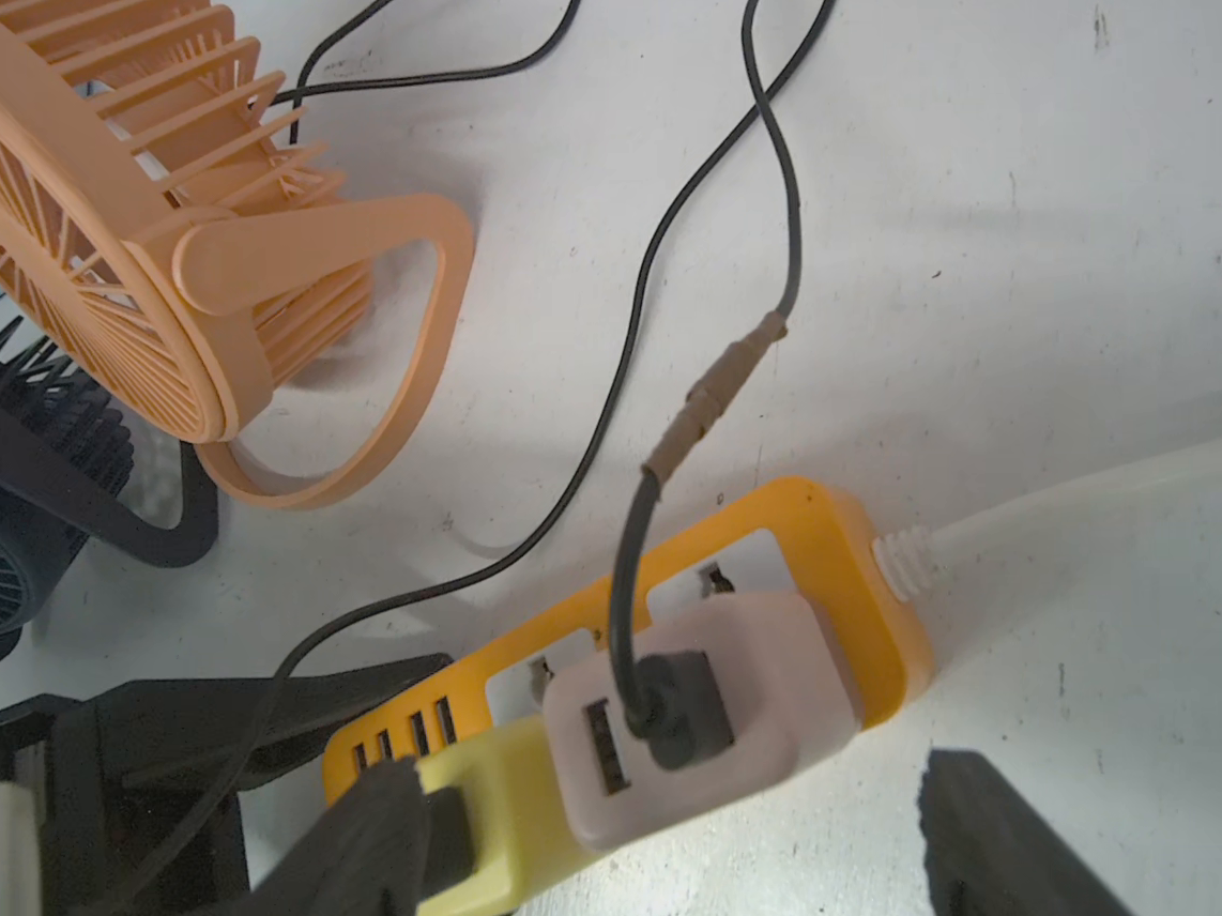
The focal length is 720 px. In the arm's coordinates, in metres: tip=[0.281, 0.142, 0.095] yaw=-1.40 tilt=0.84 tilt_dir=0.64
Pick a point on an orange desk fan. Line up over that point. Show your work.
Orange desk fan: at (64, 94)
Spot straight below the gripper: (710, 747)
Gap right in the image ≈ -0.132 m
Gap up in the image ≈ 0.119 m
Image right, in the arm's axes = (cos(yaw), sin(yaw)) = (cos(-1.40), sin(-1.40)) = (0.170, -0.985)
Image up, in the arm's axes = (-sin(yaw), cos(yaw)) = (0.985, 0.170)
Move = gap right * image right + gap up * image up = -0.132 * (0.170, -0.985) + 0.119 * (0.985, 0.170) = (0.095, 0.150) m
Target = tip + move = (0.281, 0.142) + (0.095, 0.150) = (0.376, 0.292) m
Length of the move = sqrt(0.095^2 + 0.150^2) = 0.178 m
Lined up before the move (within 0.02 m)? 0.178 >= 0.02, so no
